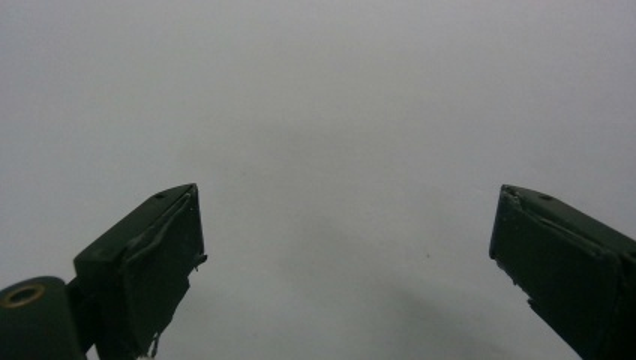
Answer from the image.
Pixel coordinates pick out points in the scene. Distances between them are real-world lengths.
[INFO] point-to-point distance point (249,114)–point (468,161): 0.119 meters.
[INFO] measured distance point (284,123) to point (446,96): 0.094 meters.
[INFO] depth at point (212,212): 0.150 meters.
